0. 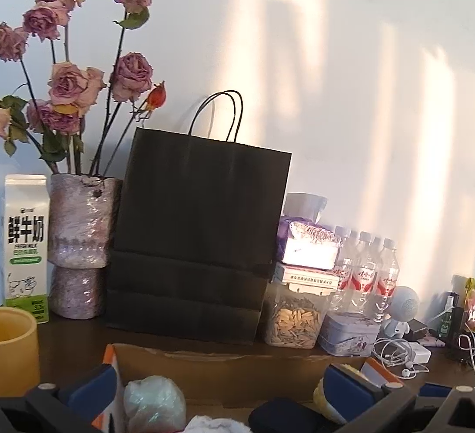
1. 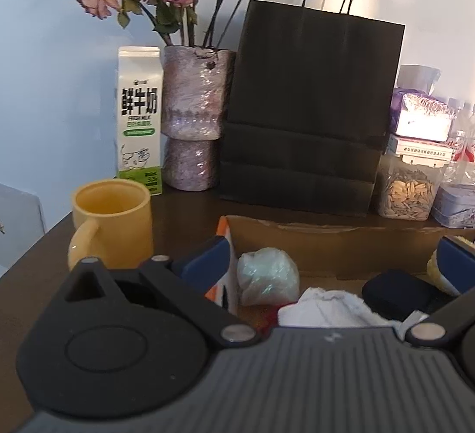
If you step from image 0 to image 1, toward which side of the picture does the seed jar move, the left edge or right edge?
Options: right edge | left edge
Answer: right edge
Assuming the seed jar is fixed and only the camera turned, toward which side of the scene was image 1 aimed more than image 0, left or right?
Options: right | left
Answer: left
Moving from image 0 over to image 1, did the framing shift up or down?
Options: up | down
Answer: down
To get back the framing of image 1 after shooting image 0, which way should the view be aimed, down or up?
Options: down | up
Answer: down
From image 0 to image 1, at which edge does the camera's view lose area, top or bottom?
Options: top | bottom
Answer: top
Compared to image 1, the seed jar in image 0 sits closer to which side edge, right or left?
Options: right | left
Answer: left
